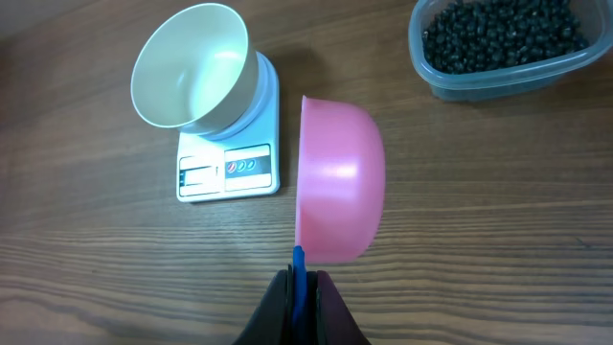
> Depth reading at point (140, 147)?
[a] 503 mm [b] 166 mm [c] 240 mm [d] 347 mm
a
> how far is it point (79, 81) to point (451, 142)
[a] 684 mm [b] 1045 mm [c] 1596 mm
a
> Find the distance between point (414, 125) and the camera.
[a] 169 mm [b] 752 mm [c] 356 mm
c
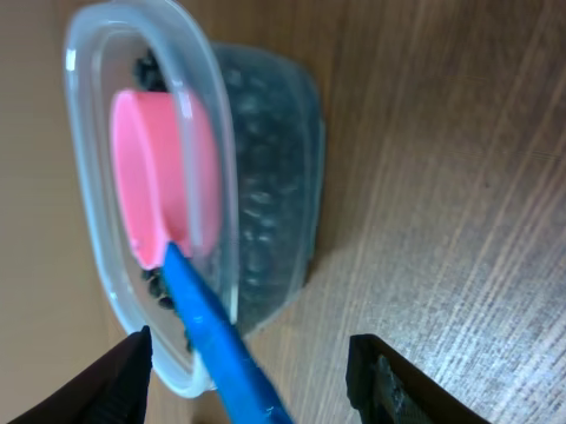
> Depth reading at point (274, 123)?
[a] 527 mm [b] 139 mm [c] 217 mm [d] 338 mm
b
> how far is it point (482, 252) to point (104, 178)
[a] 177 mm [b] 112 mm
a
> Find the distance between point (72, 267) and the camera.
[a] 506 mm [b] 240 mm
a
